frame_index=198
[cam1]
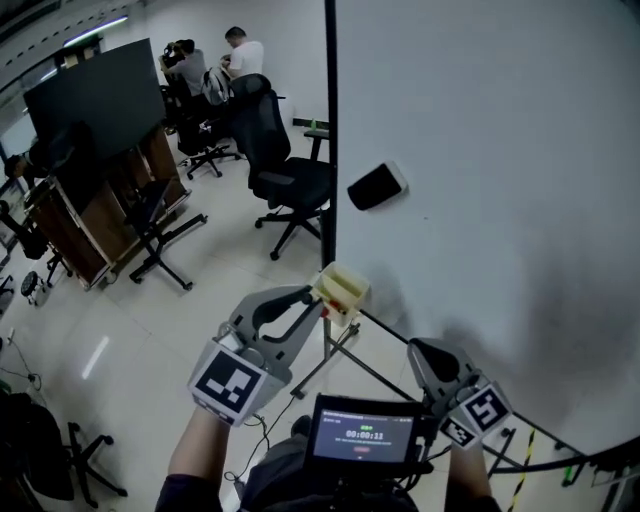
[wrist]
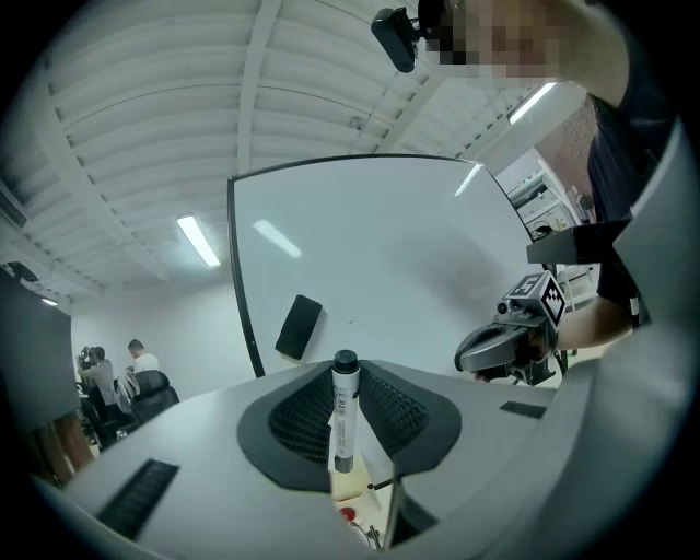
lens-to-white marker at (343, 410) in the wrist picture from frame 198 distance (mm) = 101
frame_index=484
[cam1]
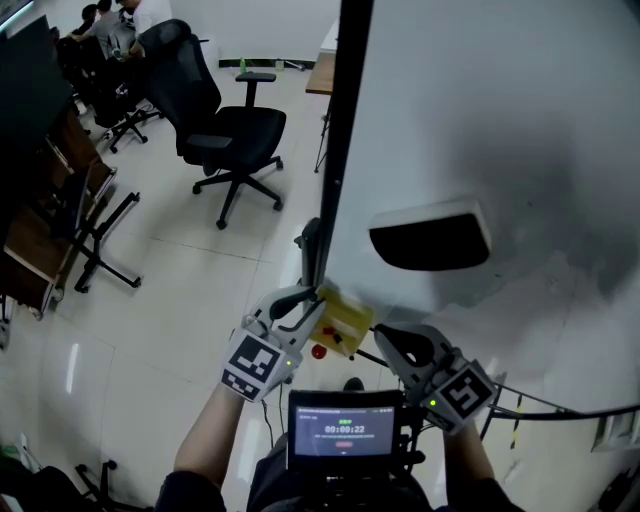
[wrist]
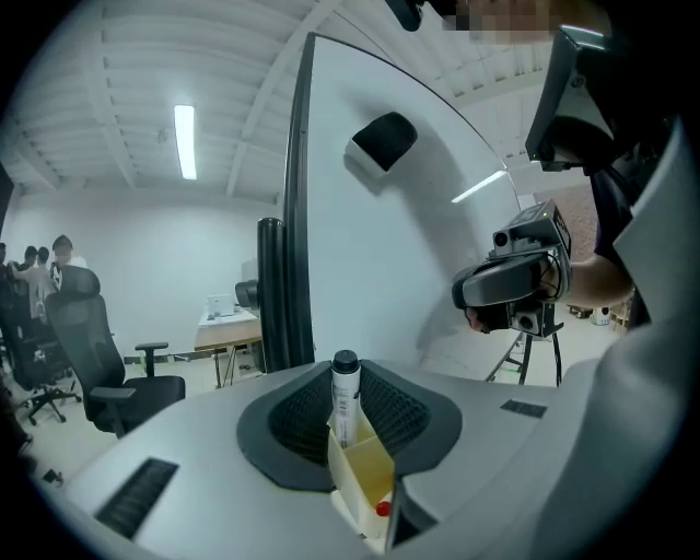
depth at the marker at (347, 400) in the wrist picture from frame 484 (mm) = 97
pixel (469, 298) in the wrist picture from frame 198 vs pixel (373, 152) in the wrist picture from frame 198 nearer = pixel (469, 298) in the wrist picture from frame 198
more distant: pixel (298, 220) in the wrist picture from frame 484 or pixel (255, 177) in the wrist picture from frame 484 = pixel (255, 177) in the wrist picture from frame 484
